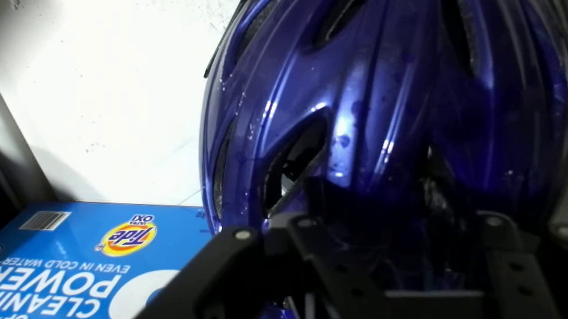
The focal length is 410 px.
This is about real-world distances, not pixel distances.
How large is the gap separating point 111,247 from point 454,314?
13.52 inches

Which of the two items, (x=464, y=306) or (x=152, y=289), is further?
(x=152, y=289)

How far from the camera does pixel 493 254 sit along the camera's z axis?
99 mm

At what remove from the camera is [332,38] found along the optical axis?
15.1 cm

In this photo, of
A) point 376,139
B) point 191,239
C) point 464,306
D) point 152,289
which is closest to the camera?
point 464,306

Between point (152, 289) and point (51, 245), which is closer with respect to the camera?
point (152, 289)

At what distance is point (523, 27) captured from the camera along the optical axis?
5.81 inches

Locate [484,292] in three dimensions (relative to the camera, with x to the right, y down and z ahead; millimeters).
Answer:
(48, 32, 97)

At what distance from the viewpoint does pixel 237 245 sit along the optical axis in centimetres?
11.3

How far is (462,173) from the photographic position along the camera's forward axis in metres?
0.145

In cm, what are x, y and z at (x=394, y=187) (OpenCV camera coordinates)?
(4.0, 1.0, 14.5)

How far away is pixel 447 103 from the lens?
5.57 inches

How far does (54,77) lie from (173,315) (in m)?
0.337

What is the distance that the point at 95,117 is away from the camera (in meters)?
0.376

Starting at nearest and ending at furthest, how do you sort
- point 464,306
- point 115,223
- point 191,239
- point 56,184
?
1. point 464,306
2. point 191,239
3. point 115,223
4. point 56,184

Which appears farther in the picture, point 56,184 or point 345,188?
point 56,184

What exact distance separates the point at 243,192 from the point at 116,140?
0.850 ft

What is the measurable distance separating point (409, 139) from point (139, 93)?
0.269 meters

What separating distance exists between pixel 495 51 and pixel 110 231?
1.181 feet

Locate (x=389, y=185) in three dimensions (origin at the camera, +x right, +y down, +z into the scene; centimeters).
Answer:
(3.8, 0.9, 14.5)

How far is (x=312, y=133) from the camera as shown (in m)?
0.160

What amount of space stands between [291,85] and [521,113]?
0.085 m

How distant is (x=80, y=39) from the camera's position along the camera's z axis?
33.2 cm
